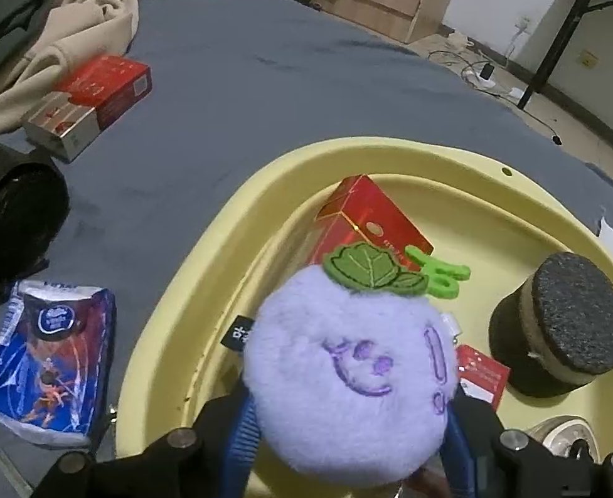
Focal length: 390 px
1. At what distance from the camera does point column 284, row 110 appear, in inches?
approximately 10 inches
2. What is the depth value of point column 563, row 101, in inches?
approximately 61 inches
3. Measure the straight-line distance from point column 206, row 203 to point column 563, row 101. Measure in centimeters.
approximately 202 centimeters
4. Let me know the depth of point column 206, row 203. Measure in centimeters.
approximately 21 centimeters
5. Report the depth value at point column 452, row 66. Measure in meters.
approximately 1.45 meters
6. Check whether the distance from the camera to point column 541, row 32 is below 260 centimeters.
yes
